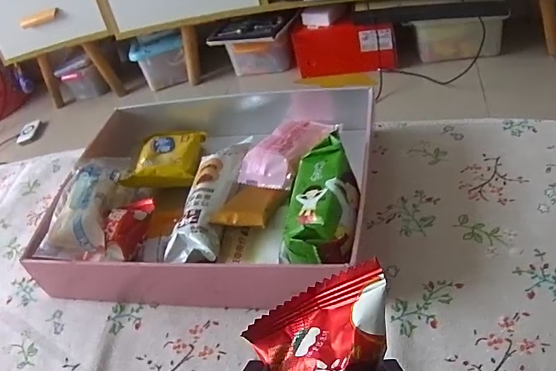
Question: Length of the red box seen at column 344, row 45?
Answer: 22.0 centimetres

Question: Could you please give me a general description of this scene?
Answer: A pink box containing several colourful wrapped packets sits on a floral-patterned cloth, with a red packet in the foreground. Behind it, plastic storage containers and a red box are on the floor beneath white furniture with wooden legs.

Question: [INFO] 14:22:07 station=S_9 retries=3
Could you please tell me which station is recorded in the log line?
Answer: The station recorded in the log line is S_9.

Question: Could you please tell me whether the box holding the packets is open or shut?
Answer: The box is open at the top.

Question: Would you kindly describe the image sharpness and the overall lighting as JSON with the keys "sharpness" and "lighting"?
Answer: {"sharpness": "somewhat soft", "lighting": "indoor, moderate"}

